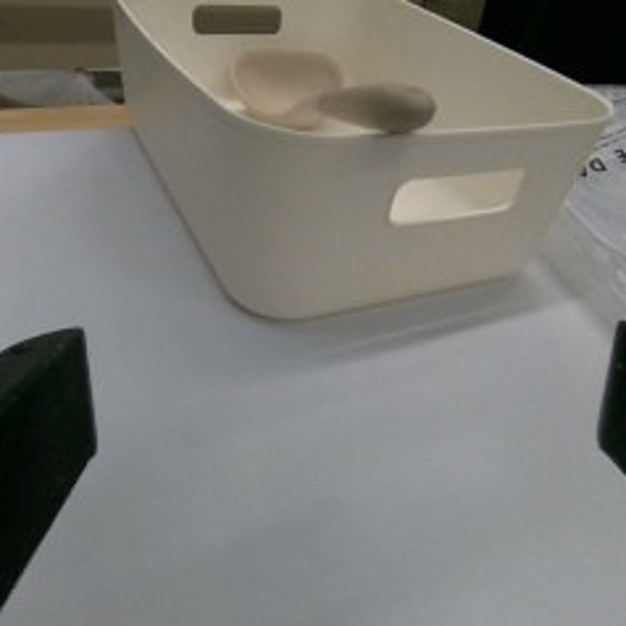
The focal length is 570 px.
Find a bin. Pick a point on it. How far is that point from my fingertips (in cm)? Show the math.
Where the fingertips would meet: pixel (339, 348), depth ≈ 11.2 cm
Bin: pixel (348, 224), depth ≈ 22.6 cm
Forward = object depth − fingertip depth = 22.6 − 11.2 = 11.4 cm
Right of the fingertips ≈ 1.5 cm
Down from the fingertips ≈ -4.2 cm
Total distance = √(forward² + right² + down²) = √(11.4² + 1.5² + (-4.2)²) = 12.2 cm
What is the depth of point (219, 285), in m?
0.277
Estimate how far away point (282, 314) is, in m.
0.254
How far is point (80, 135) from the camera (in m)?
0.385
